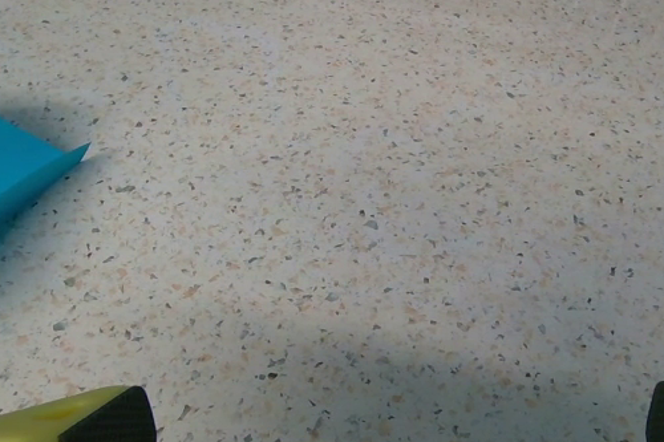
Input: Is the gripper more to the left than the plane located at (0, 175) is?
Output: No
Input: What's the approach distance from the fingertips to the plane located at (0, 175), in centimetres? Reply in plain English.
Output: The approach depth from the fingertips to the plane located at (0, 175) is about 10.5 centimetres.
